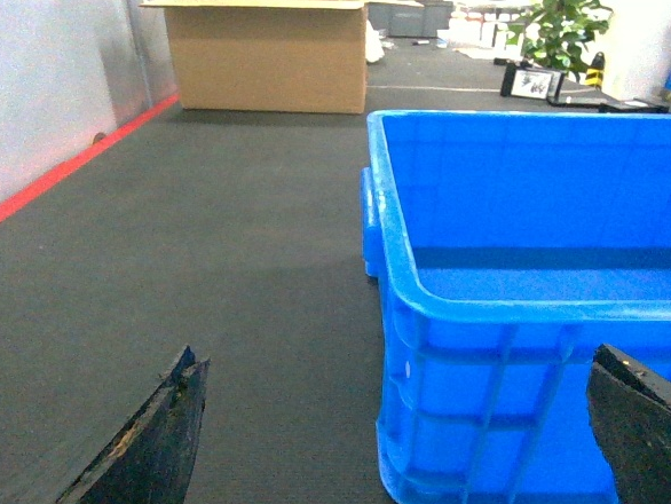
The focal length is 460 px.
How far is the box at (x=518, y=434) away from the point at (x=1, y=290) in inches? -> around 20.6 inches
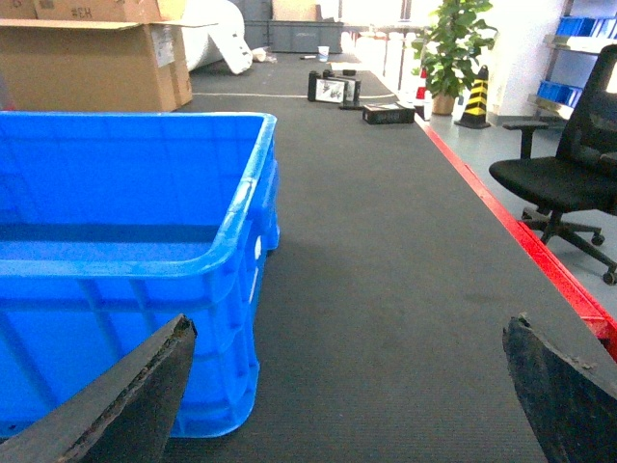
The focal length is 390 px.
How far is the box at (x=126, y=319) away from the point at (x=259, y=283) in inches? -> around 8.4 inches
